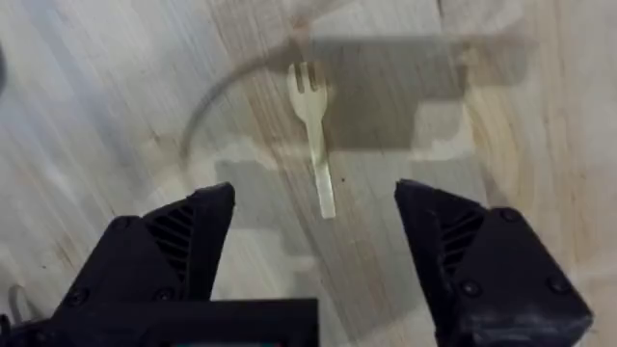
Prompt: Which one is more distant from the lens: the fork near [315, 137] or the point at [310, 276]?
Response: the point at [310, 276]

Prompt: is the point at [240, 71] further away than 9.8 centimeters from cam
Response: yes

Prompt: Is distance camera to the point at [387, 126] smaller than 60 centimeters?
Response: yes

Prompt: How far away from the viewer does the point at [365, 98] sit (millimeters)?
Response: 236 millimeters

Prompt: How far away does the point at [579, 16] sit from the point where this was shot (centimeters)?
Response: 21.3 centimeters

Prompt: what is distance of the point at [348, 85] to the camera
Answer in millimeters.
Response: 234 millimeters

